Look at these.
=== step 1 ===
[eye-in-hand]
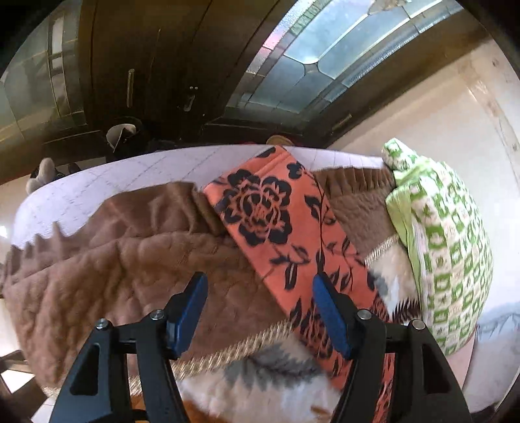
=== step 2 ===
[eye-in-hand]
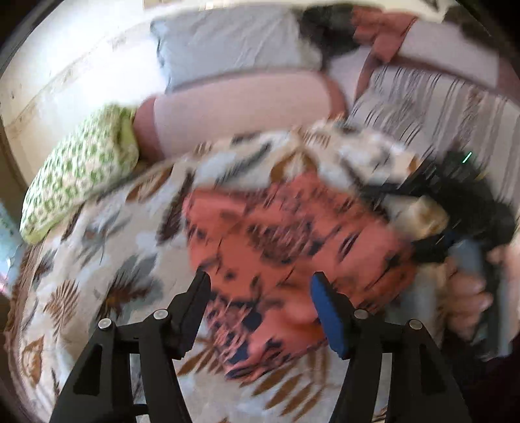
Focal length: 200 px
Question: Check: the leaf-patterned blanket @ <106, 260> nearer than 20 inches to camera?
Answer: yes

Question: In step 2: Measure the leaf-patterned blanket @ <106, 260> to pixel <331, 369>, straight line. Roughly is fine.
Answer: 16 inches

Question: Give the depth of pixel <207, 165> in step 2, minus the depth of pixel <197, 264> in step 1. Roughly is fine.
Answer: 14 inches

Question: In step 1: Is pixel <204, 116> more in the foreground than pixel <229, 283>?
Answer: no

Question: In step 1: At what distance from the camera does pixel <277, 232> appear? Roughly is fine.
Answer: 7 inches

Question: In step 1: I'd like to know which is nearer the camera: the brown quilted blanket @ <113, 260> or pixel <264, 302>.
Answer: the brown quilted blanket @ <113, 260>

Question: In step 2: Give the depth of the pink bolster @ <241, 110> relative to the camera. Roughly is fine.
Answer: 23 inches

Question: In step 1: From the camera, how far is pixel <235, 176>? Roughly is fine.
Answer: 6 inches

